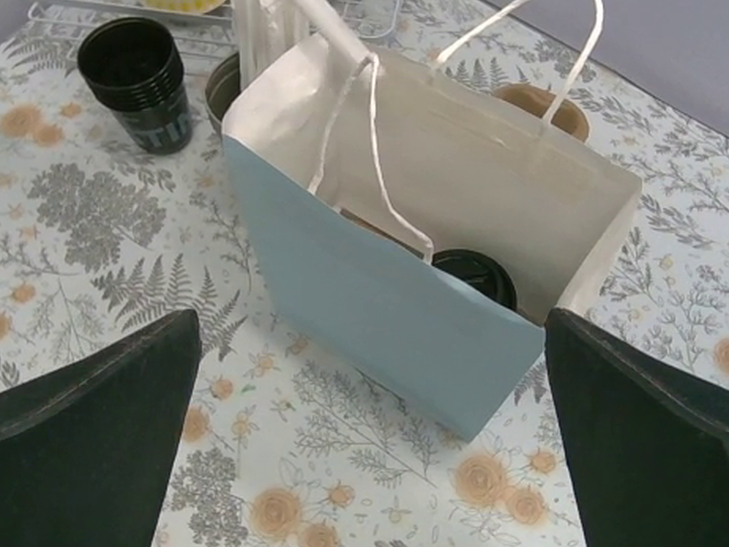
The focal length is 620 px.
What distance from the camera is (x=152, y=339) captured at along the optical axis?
121mm

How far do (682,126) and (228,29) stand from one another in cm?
54.0

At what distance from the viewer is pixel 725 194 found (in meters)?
0.637

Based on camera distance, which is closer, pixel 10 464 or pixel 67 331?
pixel 10 464

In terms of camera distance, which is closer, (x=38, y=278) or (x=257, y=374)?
(x=257, y=374)

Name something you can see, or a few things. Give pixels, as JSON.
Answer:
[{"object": "coffee cup", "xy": [472, 275]}]

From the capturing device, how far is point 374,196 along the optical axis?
524 millimetres

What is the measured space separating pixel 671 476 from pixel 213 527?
49.0 centimetres

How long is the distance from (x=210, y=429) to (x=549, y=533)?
0.296 metres

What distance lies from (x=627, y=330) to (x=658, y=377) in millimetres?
519

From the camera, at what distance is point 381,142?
0.452 metres

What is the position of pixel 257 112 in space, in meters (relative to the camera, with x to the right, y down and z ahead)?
(-0.064, -0.097, 0.371)

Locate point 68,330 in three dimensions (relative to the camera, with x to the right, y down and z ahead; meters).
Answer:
(-0.276, 0.053, 0.583)

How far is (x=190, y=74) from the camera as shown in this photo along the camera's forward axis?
0.709m

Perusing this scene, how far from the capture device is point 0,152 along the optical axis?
0.667 metres

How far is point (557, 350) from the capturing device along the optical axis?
0.457ft

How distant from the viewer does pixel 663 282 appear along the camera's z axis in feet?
1.956

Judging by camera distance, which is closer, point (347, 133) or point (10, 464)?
point (10, 464)
